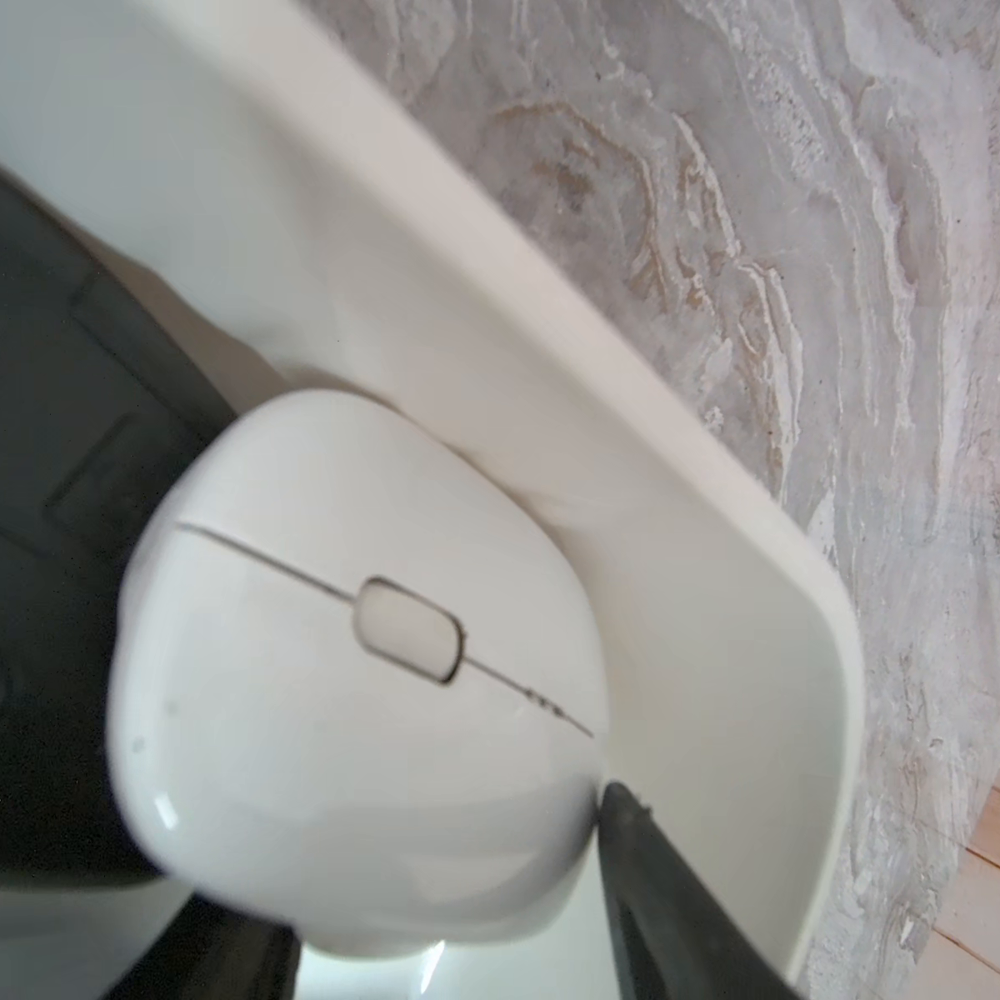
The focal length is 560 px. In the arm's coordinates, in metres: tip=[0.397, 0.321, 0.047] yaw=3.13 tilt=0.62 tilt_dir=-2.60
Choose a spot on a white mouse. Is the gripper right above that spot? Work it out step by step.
White mouse: pixel (357, 824)
Spot straight below the gripper: (459, 811)
Gap right in the picture ~ -0.025 m
Gap up in the picture ~ 0.019 m, ignoring height (the point only appears below the landing spot because of the viewpoint)
Picture right, in the arm's axes = (cos(yaw), sin(yaw)) = (cos(3.13), sin(3.13)) = (-1.000, 0.012)
Picture up, in the arm's axes = (-sin(yaw), cos(yaw)) = (-0.012, -1.000)
Move = gap right * picture right + gap up * picture up = -0.025 * (-1.000, 0.012) + 0.019 * (-0.012, -1.000) = (0.025, -0.019) m
New position = tip + move = (0.397, 0.321) + (0.025, -0.019) = (0.422, 0.302) m
Distance to move = sqrt(0.025**2 + (-0.019)**2) = 0.031 m
Lined up (within 0.02 m)? 0.031 >= 0.02, so no
